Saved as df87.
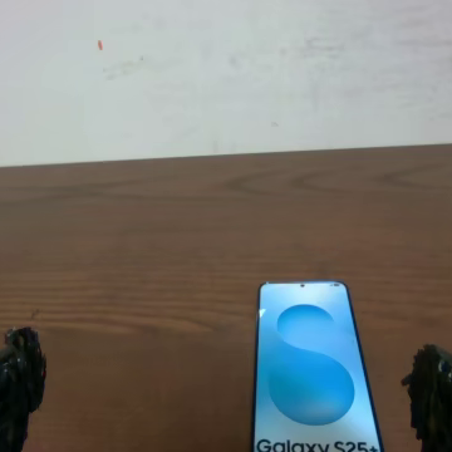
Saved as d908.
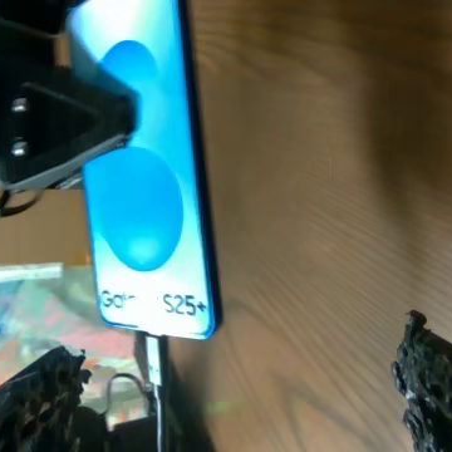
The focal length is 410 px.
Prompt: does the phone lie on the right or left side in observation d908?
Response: left

